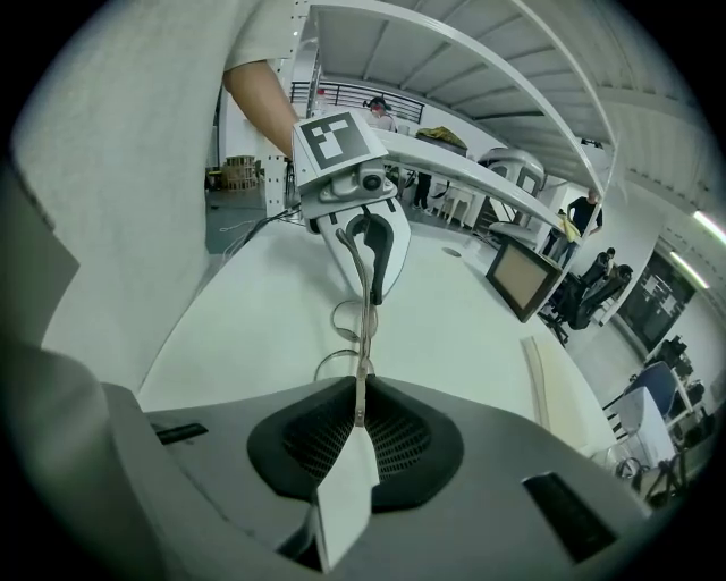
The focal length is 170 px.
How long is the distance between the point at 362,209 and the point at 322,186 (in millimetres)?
46

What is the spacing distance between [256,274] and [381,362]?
21.6 cm

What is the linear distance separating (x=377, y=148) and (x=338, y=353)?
0.655ft

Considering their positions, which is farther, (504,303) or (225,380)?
(504,303)

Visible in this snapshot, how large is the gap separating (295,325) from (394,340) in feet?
0.360

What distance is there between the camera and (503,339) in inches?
8.06

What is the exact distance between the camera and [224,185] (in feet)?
10.756

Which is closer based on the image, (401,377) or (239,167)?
(401,377)

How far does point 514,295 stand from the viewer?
0.876 ft

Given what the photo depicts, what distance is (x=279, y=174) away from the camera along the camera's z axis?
1.245 feet

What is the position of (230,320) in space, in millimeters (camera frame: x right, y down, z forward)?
(-149, 34, 163)

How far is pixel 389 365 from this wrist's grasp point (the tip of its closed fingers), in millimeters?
64

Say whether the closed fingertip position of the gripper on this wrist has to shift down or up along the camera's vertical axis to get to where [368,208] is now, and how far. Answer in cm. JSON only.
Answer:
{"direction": "up", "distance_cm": 13.8}

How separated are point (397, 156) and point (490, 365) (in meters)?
0.572

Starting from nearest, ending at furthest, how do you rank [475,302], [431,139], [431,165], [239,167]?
[475,302] → [431,165] → [431,139] → [239,167]

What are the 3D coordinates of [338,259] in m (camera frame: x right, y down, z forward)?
(-0.024, -0.030, 0.162)

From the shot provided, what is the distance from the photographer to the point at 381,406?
0.081m

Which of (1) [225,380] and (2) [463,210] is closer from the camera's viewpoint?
(1) [225,380]

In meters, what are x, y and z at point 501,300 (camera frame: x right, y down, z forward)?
(0.279, 0.020, 0.290)

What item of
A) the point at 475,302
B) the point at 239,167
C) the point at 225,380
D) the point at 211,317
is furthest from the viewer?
the point at 239,167

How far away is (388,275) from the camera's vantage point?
0.166m

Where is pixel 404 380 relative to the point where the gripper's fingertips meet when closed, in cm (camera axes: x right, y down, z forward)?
(4.6, 3.2, 4.0)

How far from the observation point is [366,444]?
101 millimetres

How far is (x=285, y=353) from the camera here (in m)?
0.149

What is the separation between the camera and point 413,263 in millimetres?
344

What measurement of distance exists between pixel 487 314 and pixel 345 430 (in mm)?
272

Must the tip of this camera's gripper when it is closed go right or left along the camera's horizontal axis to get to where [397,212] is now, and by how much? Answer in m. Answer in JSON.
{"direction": "right", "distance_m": 0.043}
